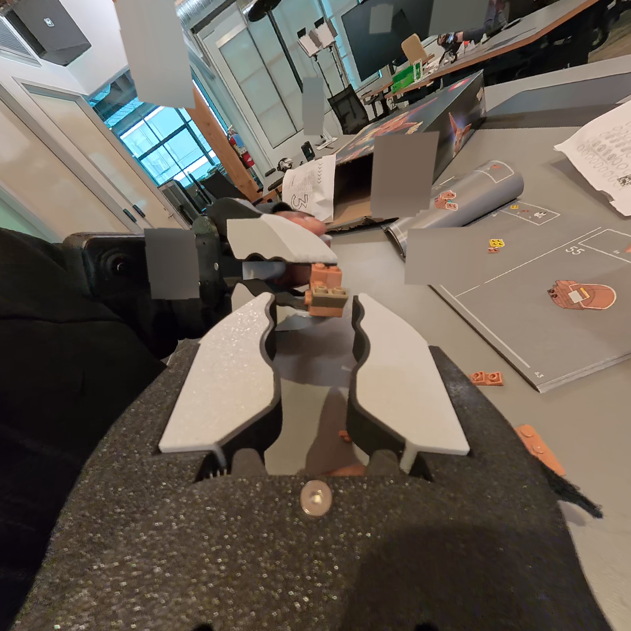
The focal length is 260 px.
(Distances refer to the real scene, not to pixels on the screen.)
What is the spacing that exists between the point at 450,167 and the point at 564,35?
2568mm

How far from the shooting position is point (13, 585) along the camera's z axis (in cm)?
15.5

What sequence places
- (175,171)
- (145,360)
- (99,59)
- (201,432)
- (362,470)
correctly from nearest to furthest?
1. (201,432)
2. (362,470)
3. (145,360)
4. (99,59)
5. (175,171)

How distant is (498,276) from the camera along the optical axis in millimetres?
216

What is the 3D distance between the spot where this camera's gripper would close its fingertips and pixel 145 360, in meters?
0.26

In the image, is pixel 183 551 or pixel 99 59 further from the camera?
pixel 99 59

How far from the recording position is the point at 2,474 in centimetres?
17.4

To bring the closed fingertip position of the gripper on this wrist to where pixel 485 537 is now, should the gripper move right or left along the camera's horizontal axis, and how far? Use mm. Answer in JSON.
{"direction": "right", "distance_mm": 29}

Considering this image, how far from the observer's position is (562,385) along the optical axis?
0.476 feet

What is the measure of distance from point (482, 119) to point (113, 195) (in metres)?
3.47

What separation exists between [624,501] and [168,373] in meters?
0.18

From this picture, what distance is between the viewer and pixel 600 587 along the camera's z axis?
96 mm

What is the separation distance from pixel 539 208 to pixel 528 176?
8.1 centimetres

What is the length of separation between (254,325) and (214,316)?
0.14 metres

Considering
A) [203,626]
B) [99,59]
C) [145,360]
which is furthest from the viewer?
[99,59]

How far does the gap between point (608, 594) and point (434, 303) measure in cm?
17.7

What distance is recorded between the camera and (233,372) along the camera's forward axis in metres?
0.08

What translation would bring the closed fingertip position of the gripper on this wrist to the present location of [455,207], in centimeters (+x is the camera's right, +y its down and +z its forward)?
(14.2, -10.0, 12.5)

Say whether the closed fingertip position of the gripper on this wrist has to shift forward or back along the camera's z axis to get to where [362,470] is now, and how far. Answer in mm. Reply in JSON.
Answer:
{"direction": "forward", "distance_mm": 20}

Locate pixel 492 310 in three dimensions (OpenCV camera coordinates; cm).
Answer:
(13.1, -0.4, 19.6)

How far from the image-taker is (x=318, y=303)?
4.83 inches

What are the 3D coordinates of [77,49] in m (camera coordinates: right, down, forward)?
(-2.692, -3.011, 2.993)

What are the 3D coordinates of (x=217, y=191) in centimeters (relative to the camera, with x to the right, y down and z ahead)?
(-81.5, -103.1, 220.6)

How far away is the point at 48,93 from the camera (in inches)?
107.20

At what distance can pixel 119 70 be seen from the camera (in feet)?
10.61

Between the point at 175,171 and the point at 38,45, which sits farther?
the point at 175,171

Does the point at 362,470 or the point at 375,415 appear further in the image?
the point at 362,470
